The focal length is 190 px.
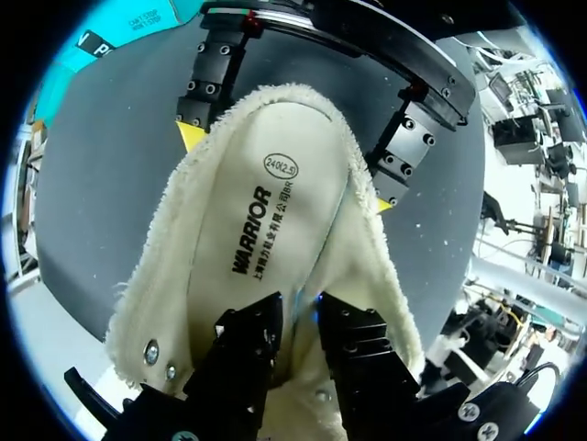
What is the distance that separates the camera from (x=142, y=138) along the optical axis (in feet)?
0.35

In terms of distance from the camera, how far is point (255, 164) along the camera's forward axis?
0.313 feet

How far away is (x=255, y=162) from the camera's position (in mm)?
95

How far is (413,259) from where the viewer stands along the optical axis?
0.449ft

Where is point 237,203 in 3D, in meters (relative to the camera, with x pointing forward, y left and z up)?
(0.097, 0.032, 0.012)

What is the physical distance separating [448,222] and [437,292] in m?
0.07

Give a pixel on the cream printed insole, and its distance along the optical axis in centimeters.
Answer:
(243, 231), 10.0 centimeters

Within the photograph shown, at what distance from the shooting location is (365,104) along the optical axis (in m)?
0.12

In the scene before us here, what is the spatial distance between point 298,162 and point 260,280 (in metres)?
0.07

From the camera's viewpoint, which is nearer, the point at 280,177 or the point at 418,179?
the point at 280,177

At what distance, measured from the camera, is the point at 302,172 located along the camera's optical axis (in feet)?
0.32

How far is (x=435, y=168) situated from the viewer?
12.9 centimetres

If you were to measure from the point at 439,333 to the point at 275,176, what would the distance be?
23.6cm

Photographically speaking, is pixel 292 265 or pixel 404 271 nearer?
pixel 292 265

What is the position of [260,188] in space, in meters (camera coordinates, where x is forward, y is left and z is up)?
(0.098, 0.020, 0.019)

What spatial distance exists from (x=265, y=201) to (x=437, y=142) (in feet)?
0.50

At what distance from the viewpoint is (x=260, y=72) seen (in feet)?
0.36

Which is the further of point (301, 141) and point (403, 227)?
point (403, 227)
